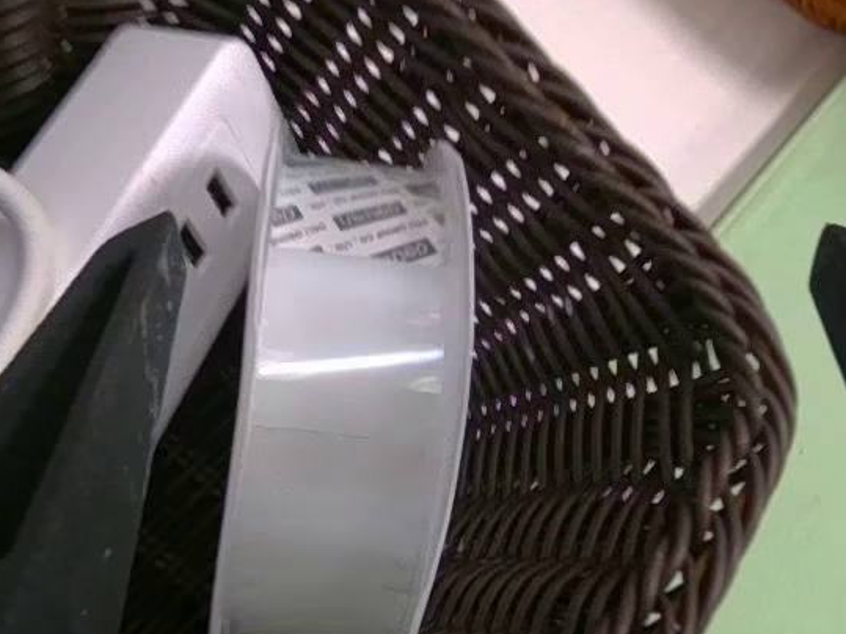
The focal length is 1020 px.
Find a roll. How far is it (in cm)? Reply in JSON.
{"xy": [341, 454], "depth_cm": 16.7}
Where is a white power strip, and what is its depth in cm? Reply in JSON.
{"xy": [129, 131], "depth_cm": 20.4}
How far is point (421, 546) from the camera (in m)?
0.174
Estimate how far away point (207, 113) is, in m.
0.209
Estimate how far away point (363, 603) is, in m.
0.181
